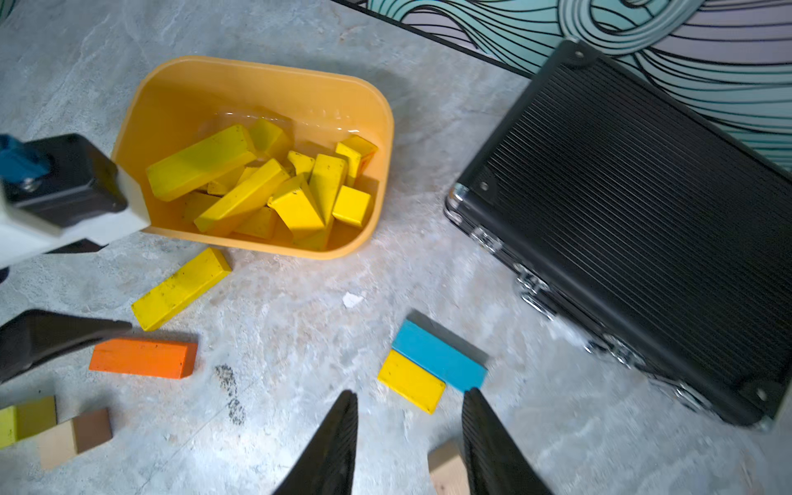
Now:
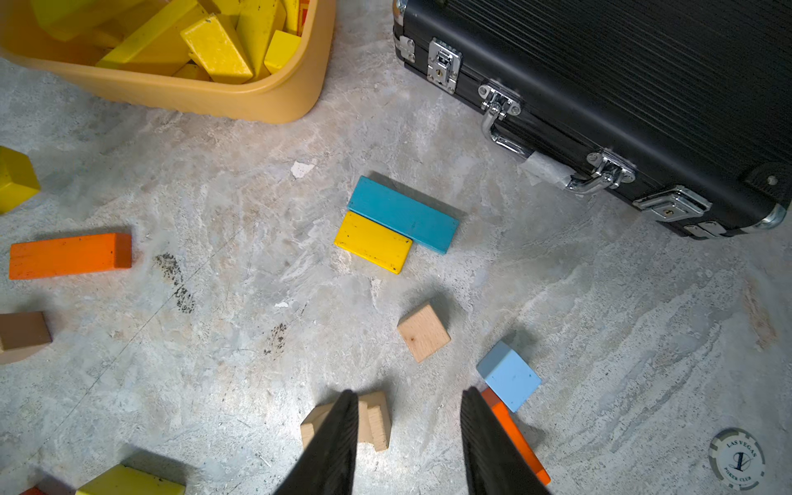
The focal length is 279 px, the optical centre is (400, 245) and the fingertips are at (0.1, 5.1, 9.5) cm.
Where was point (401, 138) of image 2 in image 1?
[441, 281]
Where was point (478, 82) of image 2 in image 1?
[514, 259]
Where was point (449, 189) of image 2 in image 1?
[479, 333]
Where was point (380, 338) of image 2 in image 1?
[408, 470]
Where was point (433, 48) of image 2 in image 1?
[480, 230]
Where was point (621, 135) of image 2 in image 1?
[633, 332]
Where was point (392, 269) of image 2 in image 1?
[426, 409]
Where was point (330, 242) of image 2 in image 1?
[371, 371]
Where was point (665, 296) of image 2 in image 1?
[669, 459]
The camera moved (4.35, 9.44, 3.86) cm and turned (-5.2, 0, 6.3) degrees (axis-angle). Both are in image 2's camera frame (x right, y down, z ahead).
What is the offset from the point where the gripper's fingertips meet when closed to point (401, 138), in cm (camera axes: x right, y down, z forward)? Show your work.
Match in image 1: (441, 281)
Lens distortion: small, but non-square pixels can throw off triangulation
Estimated depth ≈ 25.3 cm
Right of the camera ≈ 0.1 cm
Down from the camera ≈ -9.0 cm
Offset = (right, down, depth) - fingertips = (0.1, -9.0, 25.3) - (0.1, 5.1, 9.5) = (0.0, -14.1, 15.8) cm
If I closed now, would that point be between the fingertips? no
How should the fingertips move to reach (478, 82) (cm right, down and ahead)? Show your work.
Match in image 1: (514, 259)
Lens distortion: small, but non-square pixels can throw off triangulation
Estimated depth ≈ 21.7 cm
Right of the camera ≈ 6.1 cm
Down from the camera ≈ -11.8 cm
Offset = (right, down, depth) - fingertips = (6.1, -11.8, 21.7) - (0.1, 5.1, 9.5) = (6.0, -16.9, 12.2) cm
If I closed now, would that point be between the fingertips? no
